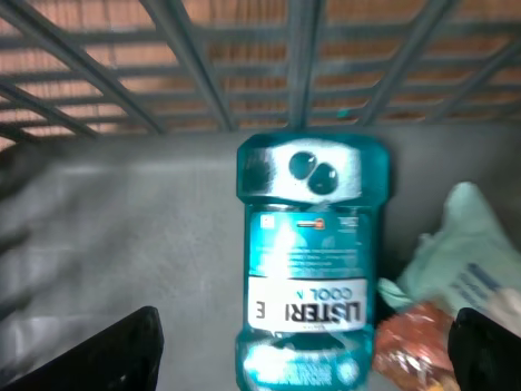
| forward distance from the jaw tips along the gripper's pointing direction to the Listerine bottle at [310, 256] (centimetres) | 7.3 |
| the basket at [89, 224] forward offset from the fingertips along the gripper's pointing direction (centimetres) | 10.7 |
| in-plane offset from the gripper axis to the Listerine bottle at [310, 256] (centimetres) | right: 0.4, down: 2.8 |
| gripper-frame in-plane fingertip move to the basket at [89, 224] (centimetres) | left: 12.1, down: 3.0 |
